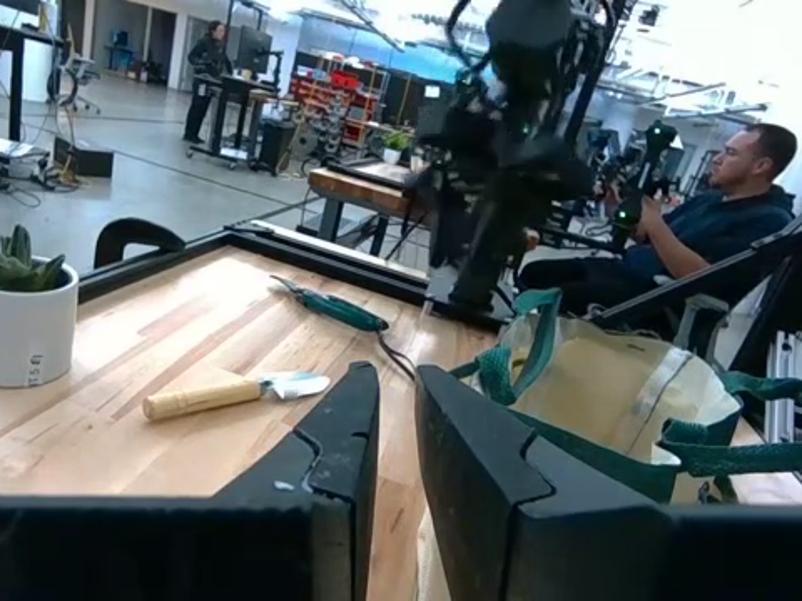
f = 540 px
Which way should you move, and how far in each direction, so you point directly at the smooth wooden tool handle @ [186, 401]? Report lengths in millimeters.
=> 137 millimetres to the left and 149 millimetres down.
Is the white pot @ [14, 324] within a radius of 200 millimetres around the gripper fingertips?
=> No.
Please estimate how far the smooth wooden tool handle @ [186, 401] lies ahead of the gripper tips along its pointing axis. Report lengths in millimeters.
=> 257 millimetres forward.
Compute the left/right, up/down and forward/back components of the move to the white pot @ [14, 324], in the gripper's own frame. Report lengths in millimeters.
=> 250 millimetres to the left, 86 millimetres down and 252 millimetres forward.
